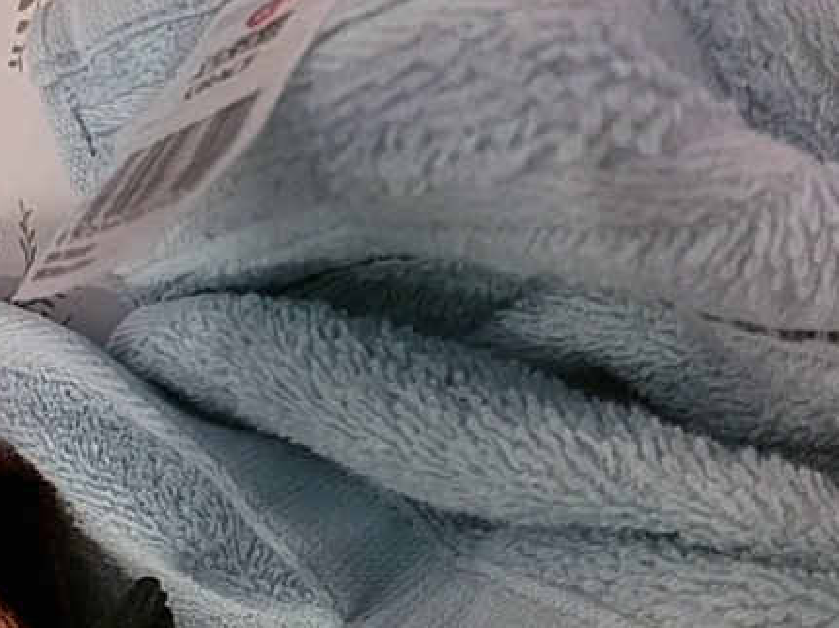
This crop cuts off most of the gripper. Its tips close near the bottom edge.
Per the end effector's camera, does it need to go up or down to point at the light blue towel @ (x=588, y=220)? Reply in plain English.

Move up in the image.

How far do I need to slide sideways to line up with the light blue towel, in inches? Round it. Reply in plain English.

From here, 1 in to the right.

